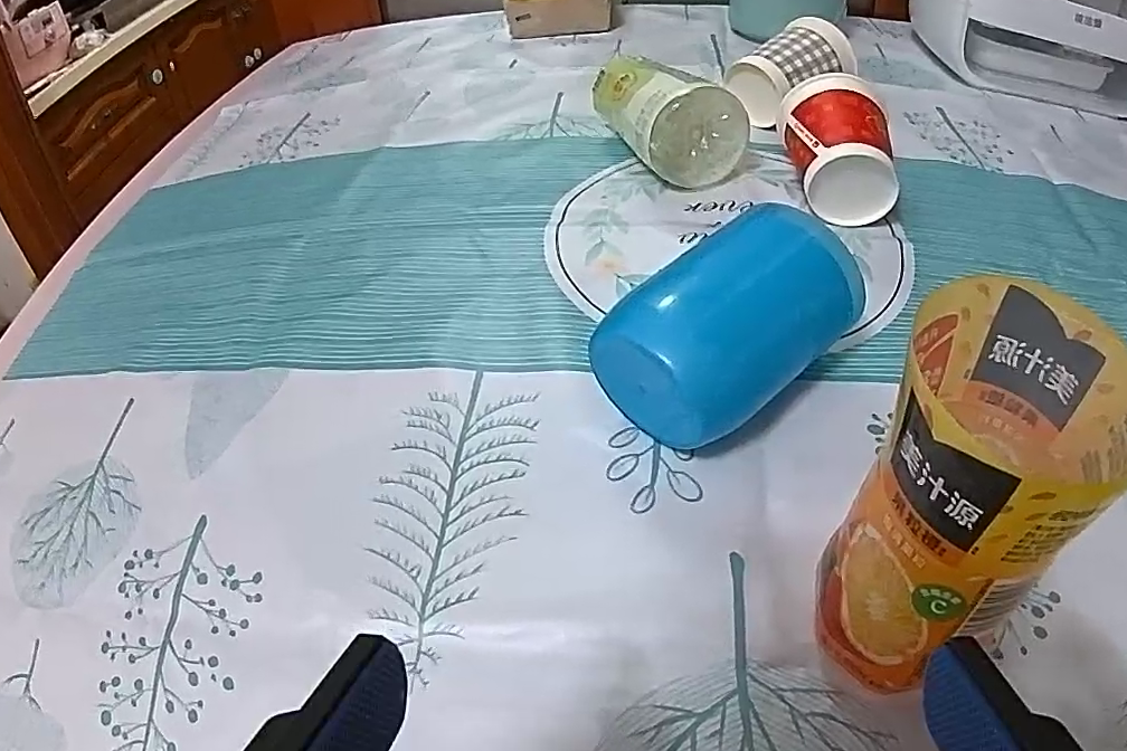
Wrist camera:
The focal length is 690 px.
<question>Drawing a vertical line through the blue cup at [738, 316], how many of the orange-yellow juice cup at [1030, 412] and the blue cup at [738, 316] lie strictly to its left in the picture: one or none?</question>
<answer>none</answer>
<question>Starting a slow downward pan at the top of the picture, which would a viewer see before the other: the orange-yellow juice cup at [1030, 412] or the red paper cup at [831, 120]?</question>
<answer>the red paper cup</answer>
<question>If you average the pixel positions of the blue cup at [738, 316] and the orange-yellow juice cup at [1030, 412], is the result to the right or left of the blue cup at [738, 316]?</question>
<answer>right</answer>
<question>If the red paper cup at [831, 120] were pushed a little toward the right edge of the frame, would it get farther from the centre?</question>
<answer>yes</answer>
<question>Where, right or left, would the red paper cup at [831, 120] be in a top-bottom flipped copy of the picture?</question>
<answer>right</answer>
